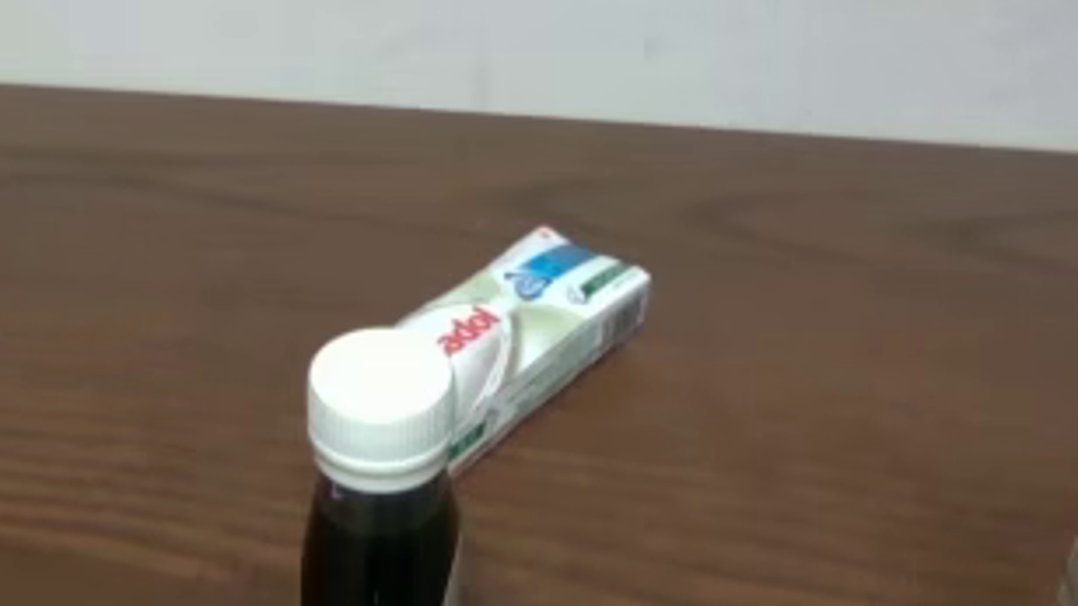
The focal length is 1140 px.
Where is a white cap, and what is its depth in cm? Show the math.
Position in the image: (386, 408)
Endpoints: (381, 331), (381, 492)
Size in pixels = 492 − 331 = 161 px
Real size ≈ 3.3 cm
Distance from the camera = focal length × real size ÷ size in pixels = 1140 × 3.3 ÷ 161 = 23.4 cm
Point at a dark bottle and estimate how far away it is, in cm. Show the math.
Position in the image: (386, 516)
Endpoints: (302, 567), (456, 567)
Size in pixels = 456 − 302 = 154 px
Real size ≈ 3.4 cm
Distance from the camera = focal length × real size ÷ size in pixels = 1140 × 3.4 ÷ 154 = 25.2 cm
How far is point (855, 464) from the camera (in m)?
0.378
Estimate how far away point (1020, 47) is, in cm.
56.4
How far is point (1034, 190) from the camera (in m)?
0.551
